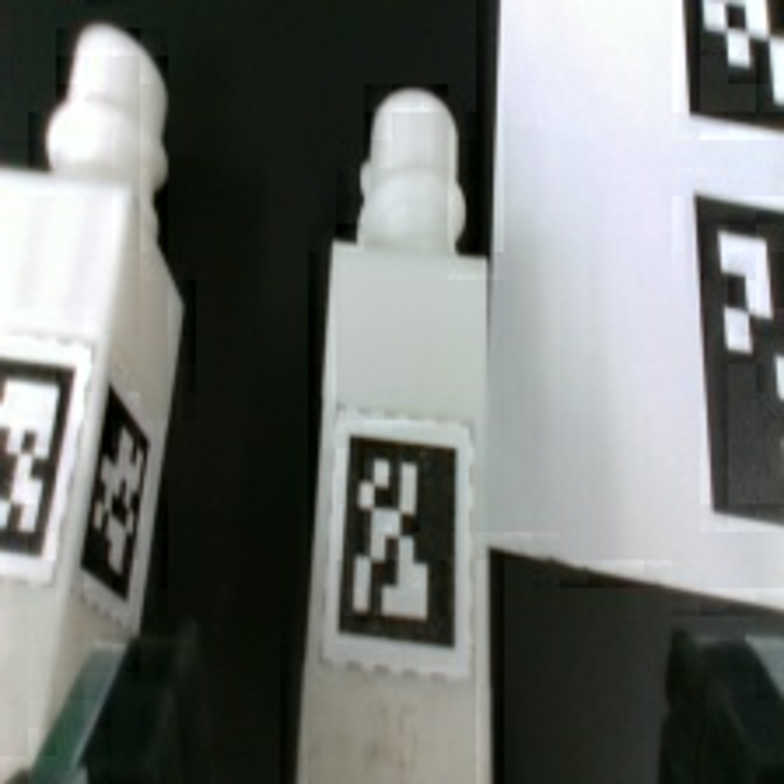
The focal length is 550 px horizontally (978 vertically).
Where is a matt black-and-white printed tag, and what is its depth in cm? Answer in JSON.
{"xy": [397, 568], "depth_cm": 9.4}
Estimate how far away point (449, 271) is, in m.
0.11
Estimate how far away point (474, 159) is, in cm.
15.0
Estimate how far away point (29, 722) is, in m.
0.09
